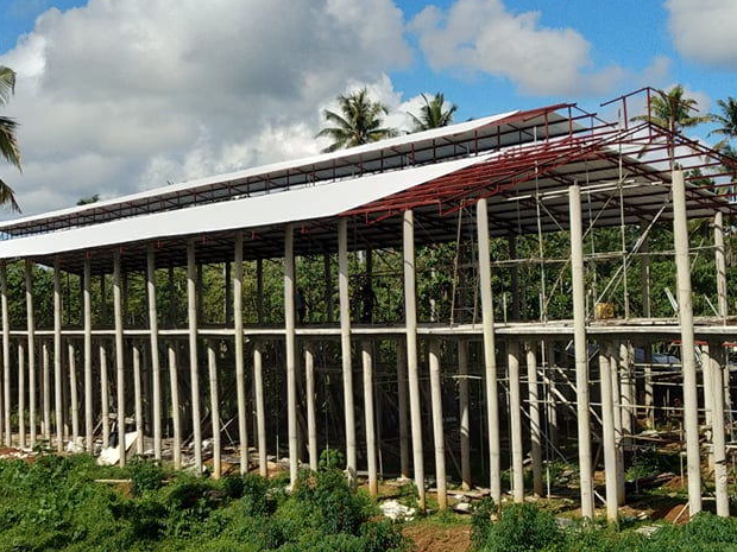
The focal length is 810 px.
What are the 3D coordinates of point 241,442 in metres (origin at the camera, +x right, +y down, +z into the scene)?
(-3.71, 4.88, 23.61)

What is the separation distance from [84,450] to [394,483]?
13145 mm

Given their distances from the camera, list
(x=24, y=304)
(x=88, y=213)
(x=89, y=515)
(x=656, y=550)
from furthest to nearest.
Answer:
1. (x=24, y=304)
2. (x=88, y=213)
3. (x=89, y=515)
4. (x=656, y=550)

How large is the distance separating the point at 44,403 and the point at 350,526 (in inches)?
729

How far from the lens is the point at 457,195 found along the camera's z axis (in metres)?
18.9

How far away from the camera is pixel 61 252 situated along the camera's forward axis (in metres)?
28.6

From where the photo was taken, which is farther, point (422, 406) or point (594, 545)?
point (422, 406)

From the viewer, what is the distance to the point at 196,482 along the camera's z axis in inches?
897

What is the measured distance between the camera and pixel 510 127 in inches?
884

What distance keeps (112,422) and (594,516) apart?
774 inches

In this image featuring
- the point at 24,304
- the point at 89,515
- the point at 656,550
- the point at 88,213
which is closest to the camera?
the point at 656,550

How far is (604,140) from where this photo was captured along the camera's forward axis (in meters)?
18.1

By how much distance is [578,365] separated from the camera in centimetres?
1677

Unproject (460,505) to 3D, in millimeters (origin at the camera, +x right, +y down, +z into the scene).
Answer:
(2183, 5435, 19069)

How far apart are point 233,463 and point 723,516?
50.9 ft

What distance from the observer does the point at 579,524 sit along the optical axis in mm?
15706

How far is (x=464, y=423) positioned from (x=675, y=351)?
65.7 ft

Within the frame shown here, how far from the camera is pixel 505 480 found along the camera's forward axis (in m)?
22.2

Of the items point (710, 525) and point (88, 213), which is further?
point (88, 213)

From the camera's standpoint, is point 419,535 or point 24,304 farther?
point 24,304

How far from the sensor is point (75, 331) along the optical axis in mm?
29792

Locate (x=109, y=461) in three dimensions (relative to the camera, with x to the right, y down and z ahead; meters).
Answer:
(-8.85, 6.35, 27.54)

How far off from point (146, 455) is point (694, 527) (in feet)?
61.7
